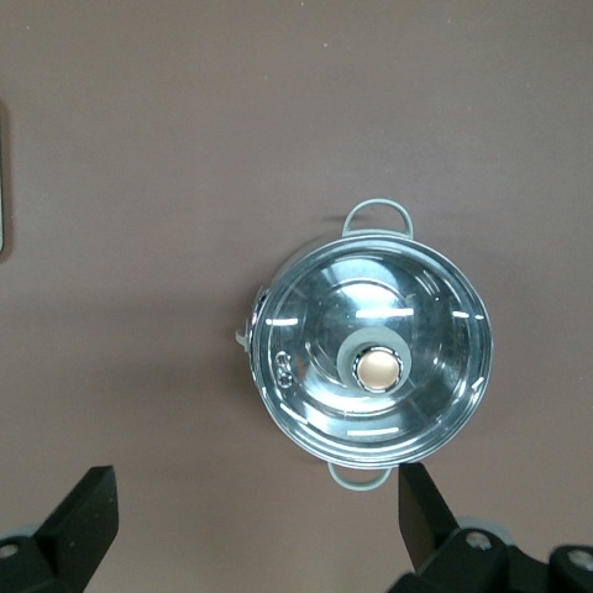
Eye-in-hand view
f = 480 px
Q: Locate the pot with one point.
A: (371, 358)
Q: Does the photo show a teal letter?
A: nope
